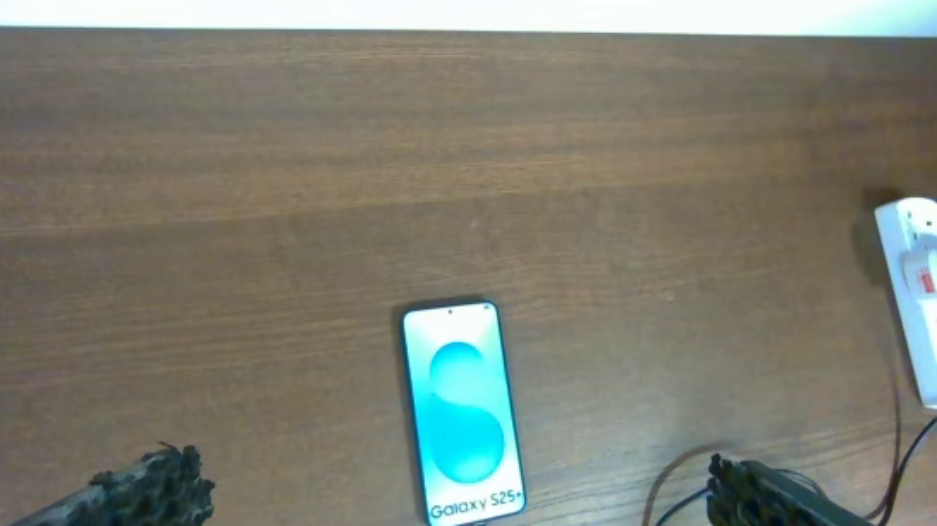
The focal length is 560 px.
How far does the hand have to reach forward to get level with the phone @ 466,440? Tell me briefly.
9.7 inches or so.
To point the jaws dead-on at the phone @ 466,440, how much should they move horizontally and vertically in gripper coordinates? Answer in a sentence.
The gripper should go 0.1 inches to the left and 8.2 inches down.
